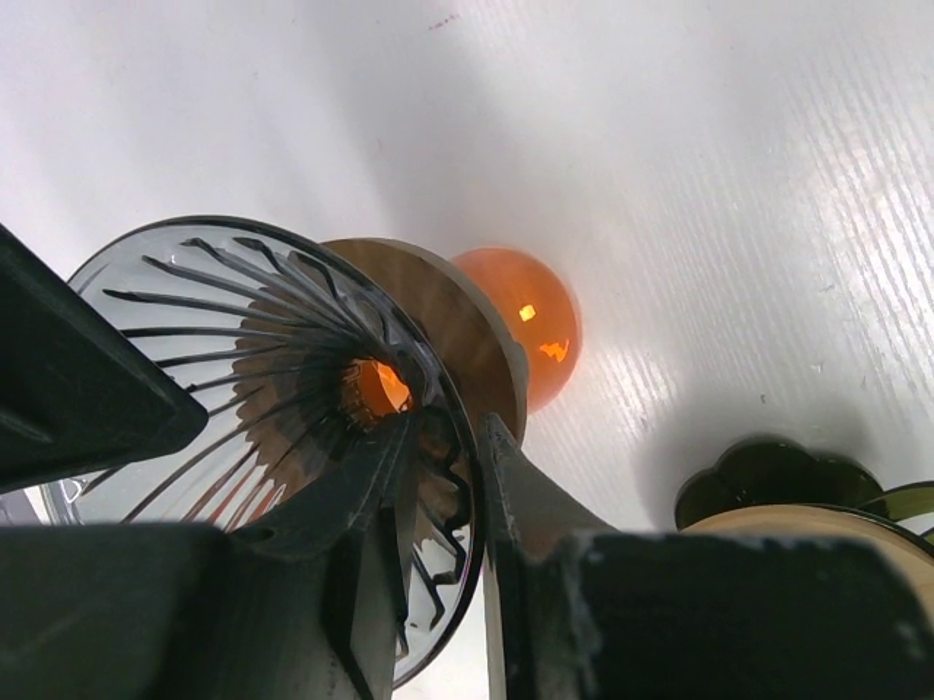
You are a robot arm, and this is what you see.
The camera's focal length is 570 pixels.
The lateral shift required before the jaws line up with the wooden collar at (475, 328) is 0.5 cm right.
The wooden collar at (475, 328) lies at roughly 15.3 cm from the camera.
